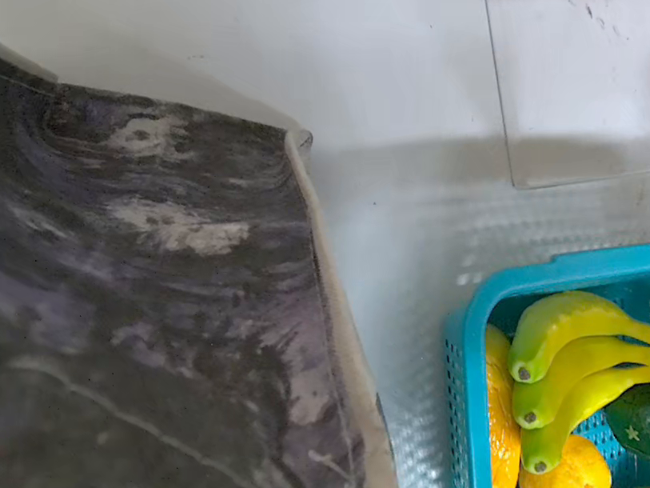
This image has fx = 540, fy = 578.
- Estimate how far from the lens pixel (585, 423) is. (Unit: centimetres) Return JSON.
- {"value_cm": 42}
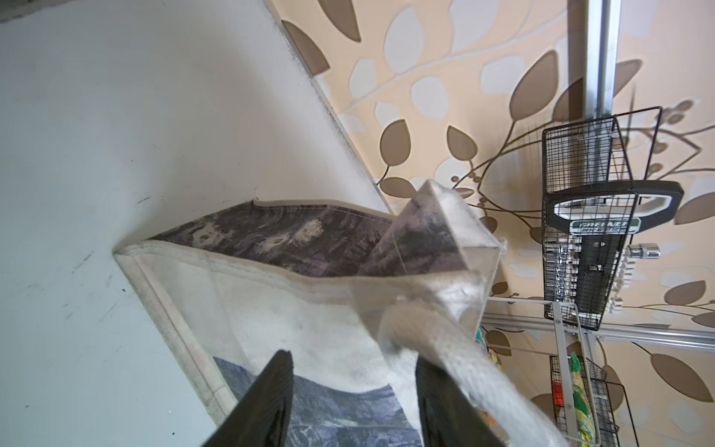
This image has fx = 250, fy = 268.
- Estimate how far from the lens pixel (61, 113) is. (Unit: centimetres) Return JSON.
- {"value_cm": 21}
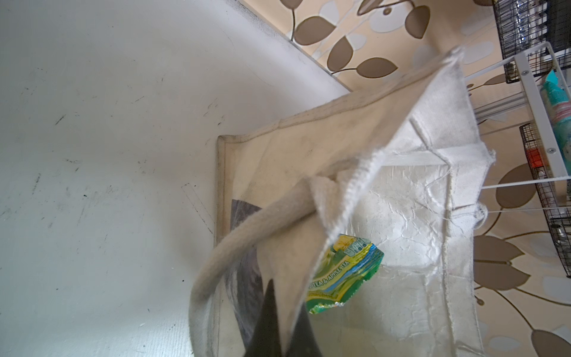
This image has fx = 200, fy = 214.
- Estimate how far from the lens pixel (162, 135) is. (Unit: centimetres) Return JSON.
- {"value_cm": 28}
